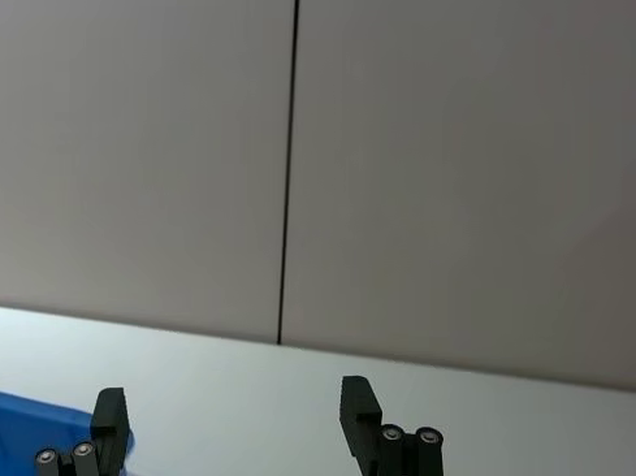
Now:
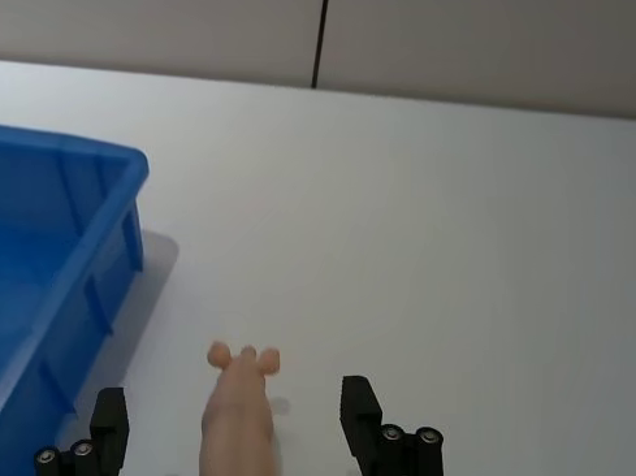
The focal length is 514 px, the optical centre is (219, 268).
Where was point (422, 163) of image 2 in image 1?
hidden
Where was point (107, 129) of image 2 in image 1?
[114, 378]
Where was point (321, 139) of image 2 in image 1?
[279, 391]
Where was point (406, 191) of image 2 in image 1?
[341, 441]
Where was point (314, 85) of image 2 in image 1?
[279, 341]
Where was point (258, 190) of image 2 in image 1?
[225, 438]
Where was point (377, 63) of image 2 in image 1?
[324, 326]
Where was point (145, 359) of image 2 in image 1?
out of view
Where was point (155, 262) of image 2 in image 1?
out of view
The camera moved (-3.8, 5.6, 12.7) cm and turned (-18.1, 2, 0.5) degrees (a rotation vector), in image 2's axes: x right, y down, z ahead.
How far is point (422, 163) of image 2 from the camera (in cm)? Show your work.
Match in image 1: hidden, so can't triangulate
Depth ≈ 37.6 cm
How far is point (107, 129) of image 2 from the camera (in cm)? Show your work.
Match in image 1: (114, 378)
Lens distortion: small
Without the rotation = (114, 378) rotated by (18.1, -2, -0.5) degrees = (97, 215)
Shift in y = 215 - 129 = 86 px
Pixels from centre = 215 - 268 = -53 px
Depth = (focal length · move down - pixels from centre · move ahead) / shift = (514 · 5.6 - (-53) · 12.7) / 86 = (2878.4 - (-673.1)) / 86 = 3551.5 / 86 = 41.3 cm
